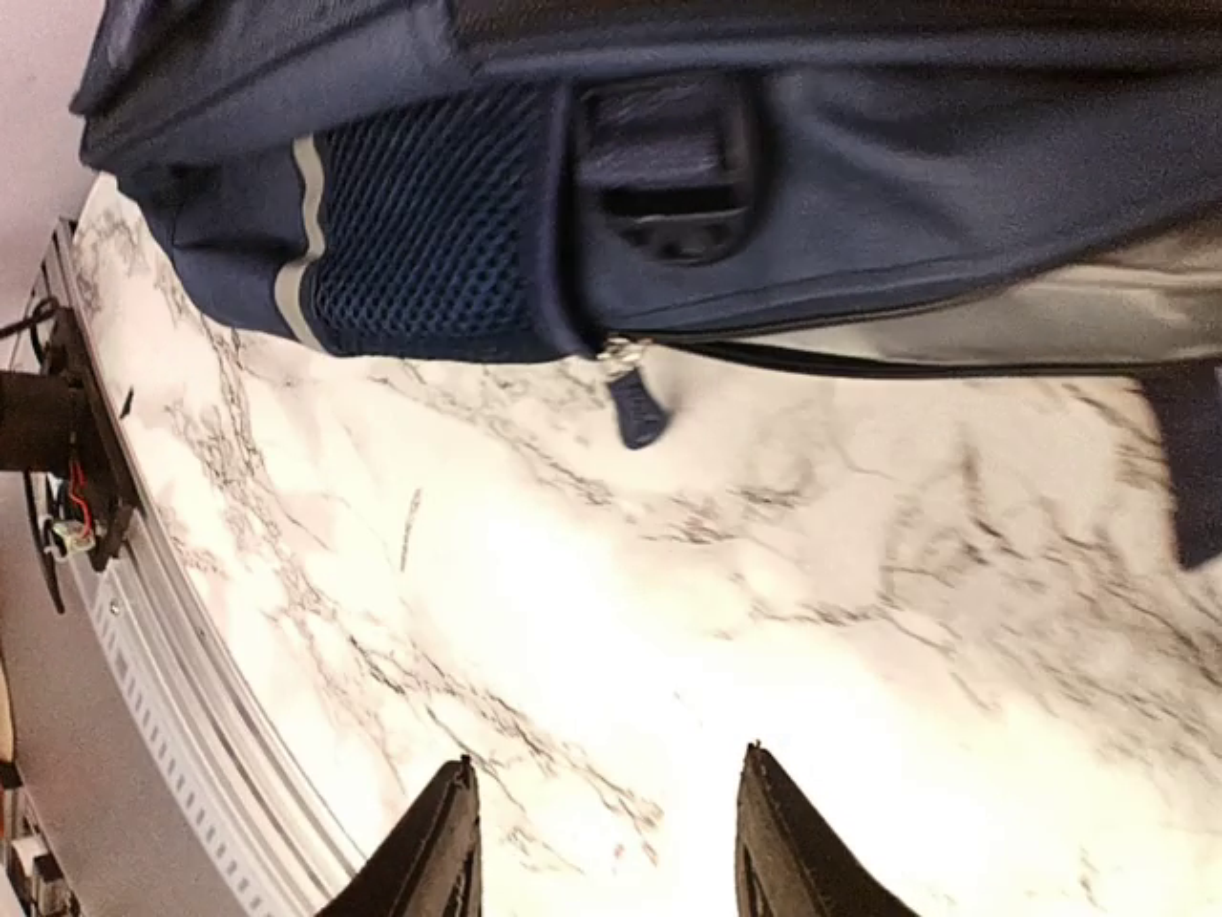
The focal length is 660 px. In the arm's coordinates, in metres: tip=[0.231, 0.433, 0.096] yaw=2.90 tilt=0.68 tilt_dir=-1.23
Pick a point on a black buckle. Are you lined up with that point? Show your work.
Black buckle: at (661, 180)
Going straight down, the gripper lands at: (720, 676)
Gap right in the image ≈ 0.010 m, ignoring height (the point only appears left of the landing spot because of the viewpoint)
Gap up in the image ≈ 0.097 m
Image right, in the arm's axes = (cos(yaw), sin(yaw)) = (cos(2.90), sin(2.90)) = (-0.971, 0.239)
Image up, in the arm's axes = (-sin(yaw), cos(yaw)) = (-0.239, -0.971)
Move = gap right × image right + gap up × image up = 0.010 × (-0.971, 0.239) + 0.097 × (-0.239, -0.971) = (-0.033, -0.092) m
New position = tip + move = (0.231, 0.433) + (-0.033, -0.092) = (0.198, 0.341) m
Distance to move = √((-0.033)² + (-0.092)²) = 0.098 m
Lined up (within 0.02 m)? 0.098 ≥ 0.02, so no
